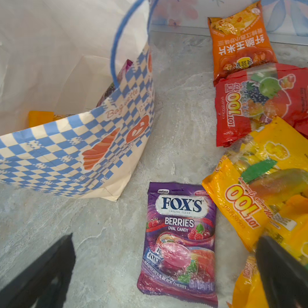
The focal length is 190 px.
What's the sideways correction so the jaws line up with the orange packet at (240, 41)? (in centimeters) The left/right gap between the gripper fingers and the orange packet at (240, 41) measures 14.7 cm to the right.
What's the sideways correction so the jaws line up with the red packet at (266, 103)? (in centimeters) The left/right gap between the gripper fingers and the red packet at (266, 103) measures 16.8 cm to the right.
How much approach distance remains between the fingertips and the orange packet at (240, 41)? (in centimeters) The axial distance from the jaws to the orange packet at (240, 41) is 38.6 cm.
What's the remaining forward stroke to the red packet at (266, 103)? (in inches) The approach-axis offset between the TCP and the red packet at (266, 103) is 10.4 in.
